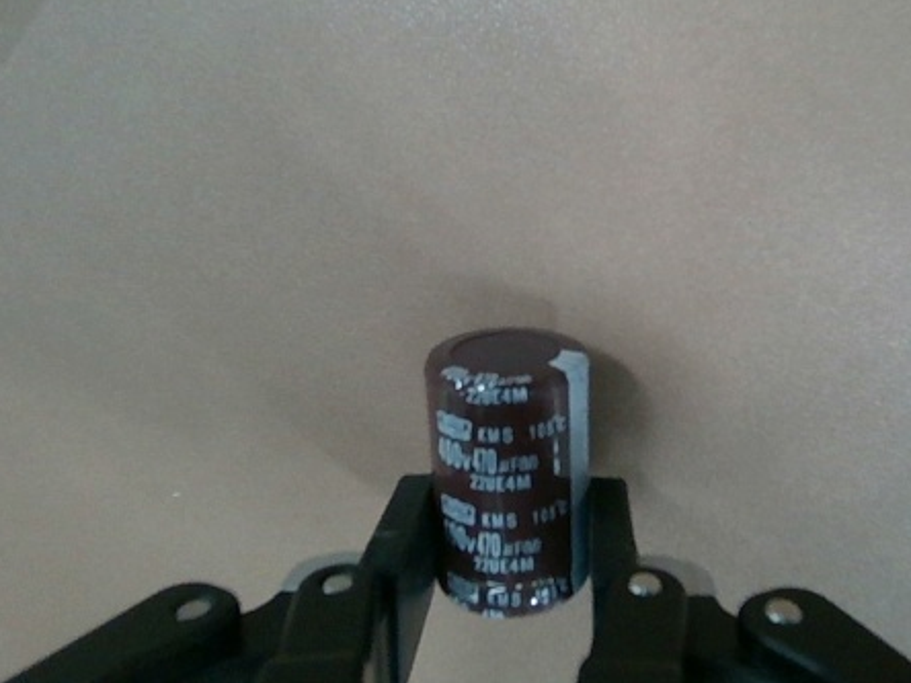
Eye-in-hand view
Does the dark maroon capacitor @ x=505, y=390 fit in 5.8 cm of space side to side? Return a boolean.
true
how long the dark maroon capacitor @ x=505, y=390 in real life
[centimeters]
5.2 cm
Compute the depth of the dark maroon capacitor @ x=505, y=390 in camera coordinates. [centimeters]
13.4 cm
